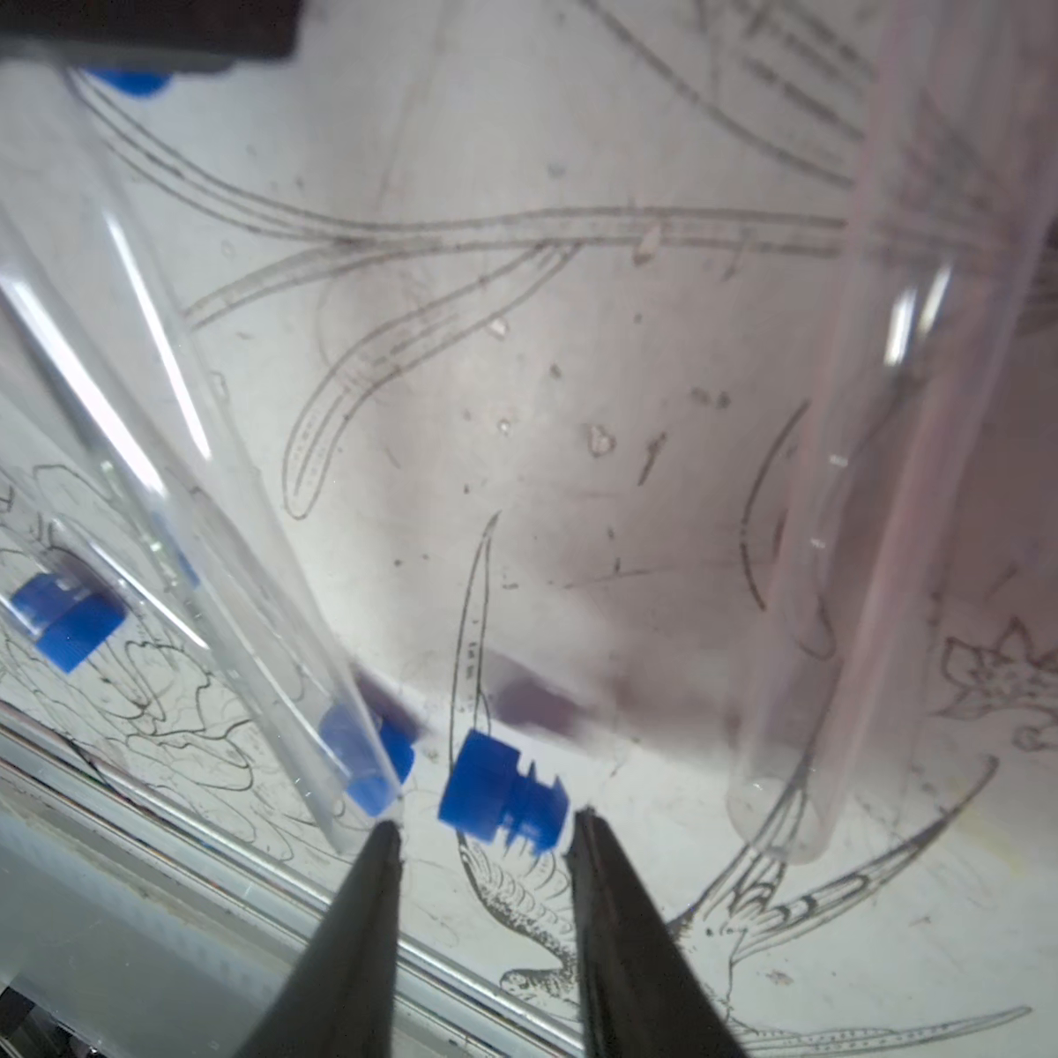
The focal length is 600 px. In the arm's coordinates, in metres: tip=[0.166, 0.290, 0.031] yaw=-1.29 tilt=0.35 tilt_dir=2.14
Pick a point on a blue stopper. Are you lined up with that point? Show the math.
Blue stopper: at (70, 614)
Going straight down, the gripper lands at: (505, 816)
Offset right in the picture ≈ -0.108 m
Offset up in the picture ≈ 0.003 m
Picture right, in the arm's axes = (cos(yaw), sin(yaw)) = (cos(-1.29), sin(-1.29)) = (0.277, -0.961)
Picture up, in the arm's axes = (-sin(yaw), cos(yaw)) = (0.961, 0.277)
Move = offset right · picture right + offset up · picture up = -0.108 · (0.277, -0.961) + 0.003 · (0.961, 0.277) = (-0.027, 0.105) m
Goal = tip + move = (0.166, 0.290) + (-0.027, 0.105) = (0.139, 0.395) m
Length of the move = √((-0.027)² + 0.105²) = 0.108 m
Lined up (within 0.02 m)? 0.108 ≥ 0.02, so no
